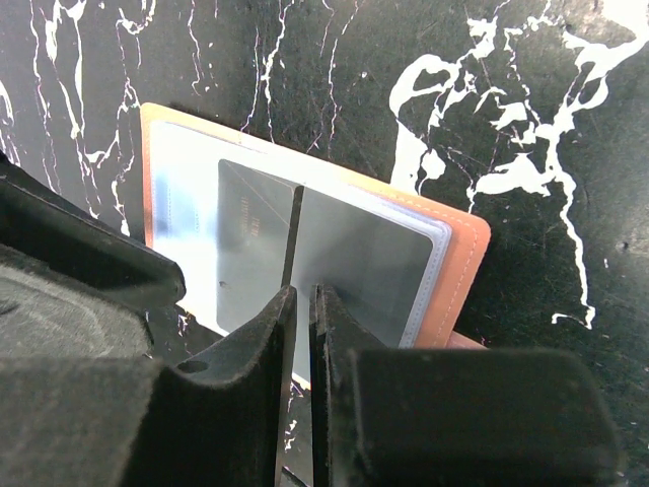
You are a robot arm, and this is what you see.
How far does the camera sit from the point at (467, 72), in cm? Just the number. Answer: 10.9
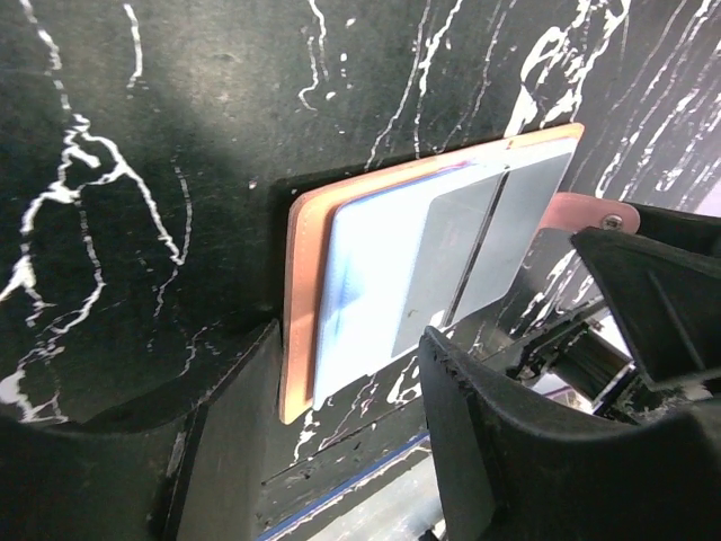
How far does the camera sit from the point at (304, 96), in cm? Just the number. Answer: 10.5
